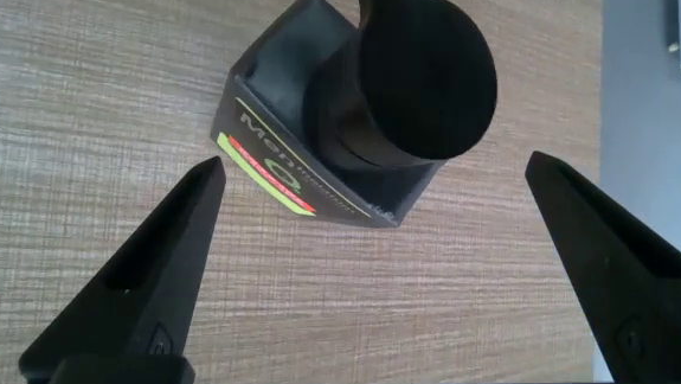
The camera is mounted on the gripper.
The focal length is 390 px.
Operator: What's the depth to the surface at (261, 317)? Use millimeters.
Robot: 190 millimeters
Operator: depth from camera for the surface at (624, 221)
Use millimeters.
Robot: 88 millimeters
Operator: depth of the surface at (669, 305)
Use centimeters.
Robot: 7.0 centimeters
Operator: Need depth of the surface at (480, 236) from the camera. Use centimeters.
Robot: 24.1 centimeters
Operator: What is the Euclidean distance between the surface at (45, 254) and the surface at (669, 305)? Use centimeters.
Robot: 20.2 centimeters
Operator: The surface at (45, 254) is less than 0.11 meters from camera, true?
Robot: nope
